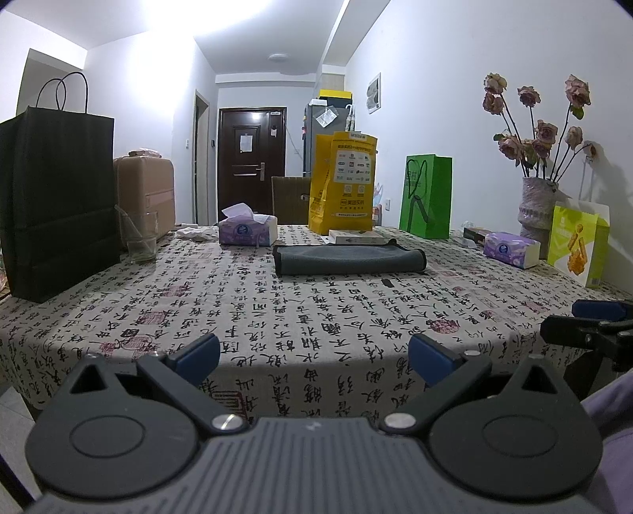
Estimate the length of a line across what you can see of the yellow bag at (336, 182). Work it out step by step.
Physical size ~ 19.0 cm
Edge pixels: (311, 181), (373, 185)
Size in pixels = sqrt((373 - 311)**2 + (185 - 181)**2) = 62 px
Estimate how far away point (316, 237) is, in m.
0.841
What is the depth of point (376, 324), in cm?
35.6
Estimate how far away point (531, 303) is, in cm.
40.5
